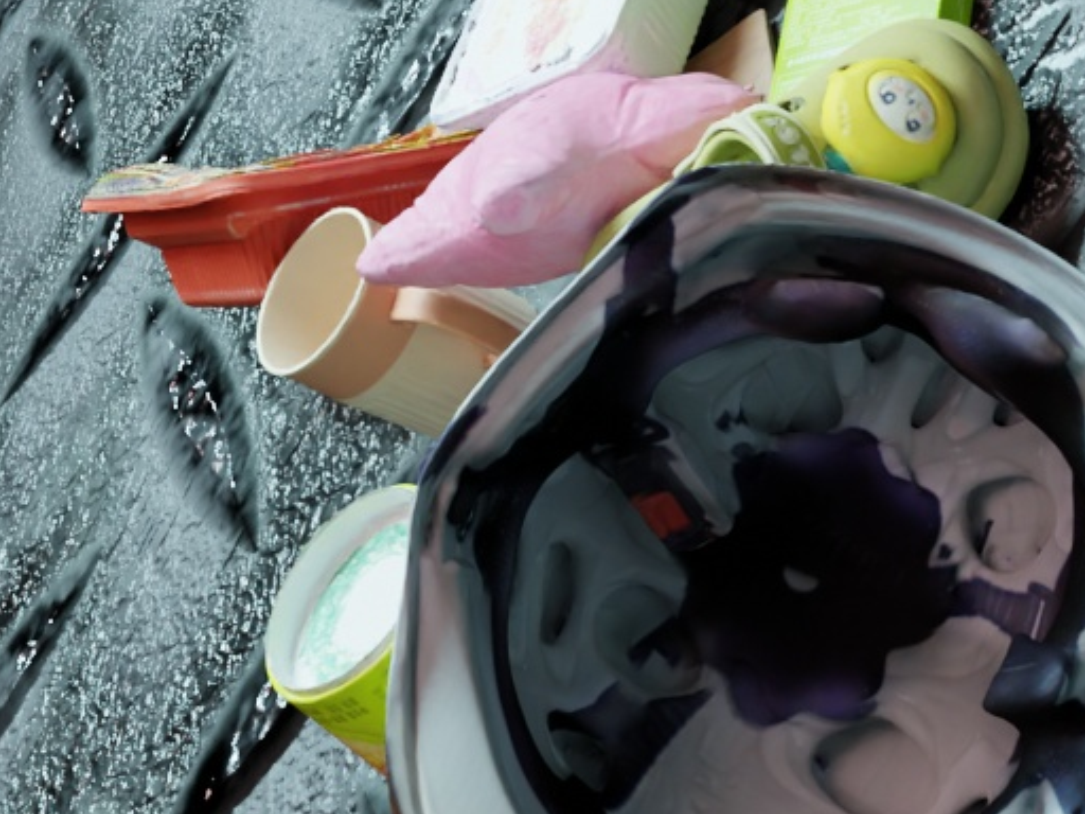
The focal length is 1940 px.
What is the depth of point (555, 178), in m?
0.788
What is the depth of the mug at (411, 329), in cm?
89.7
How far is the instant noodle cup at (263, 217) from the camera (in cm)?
99.6
